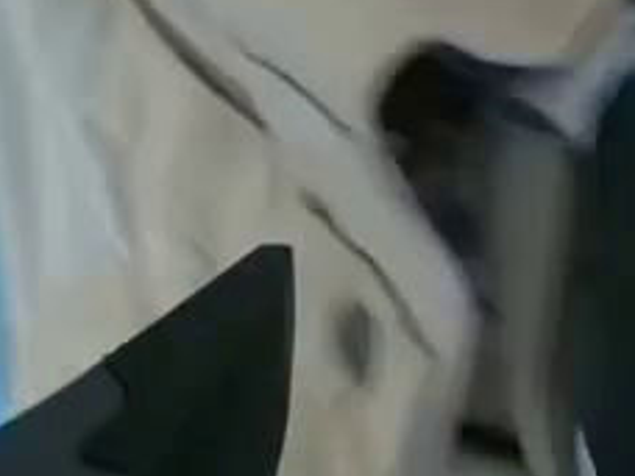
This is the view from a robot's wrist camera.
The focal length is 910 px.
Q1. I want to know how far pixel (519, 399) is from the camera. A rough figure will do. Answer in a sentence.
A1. The camera is 22 cm from pixel (519, 399).

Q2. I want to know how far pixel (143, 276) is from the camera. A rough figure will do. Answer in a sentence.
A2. The camera is 25 cm from pixel (143, 276).

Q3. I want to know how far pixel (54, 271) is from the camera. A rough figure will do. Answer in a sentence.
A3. The camera is 26 cm from pixel (54, 271).

